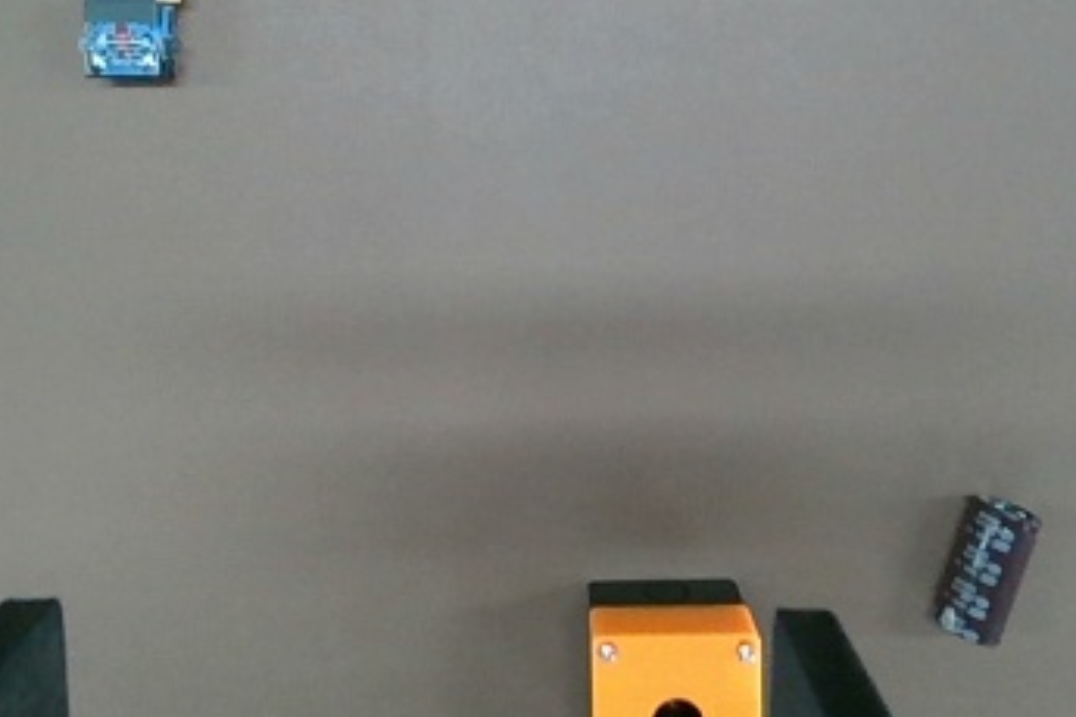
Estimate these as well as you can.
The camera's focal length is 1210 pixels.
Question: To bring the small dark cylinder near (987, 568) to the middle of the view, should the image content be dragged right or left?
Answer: Left

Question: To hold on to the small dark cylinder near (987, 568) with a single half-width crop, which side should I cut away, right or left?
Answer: Left

